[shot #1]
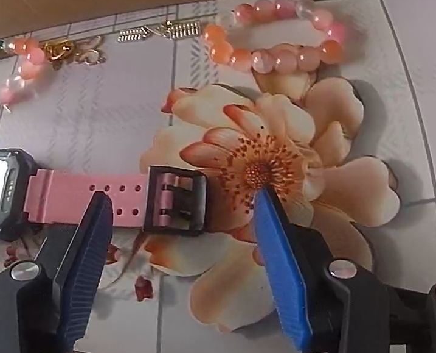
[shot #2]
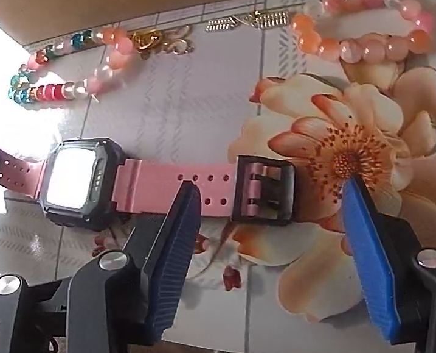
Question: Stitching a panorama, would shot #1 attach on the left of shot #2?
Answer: no

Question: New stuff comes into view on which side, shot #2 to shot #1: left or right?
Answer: right

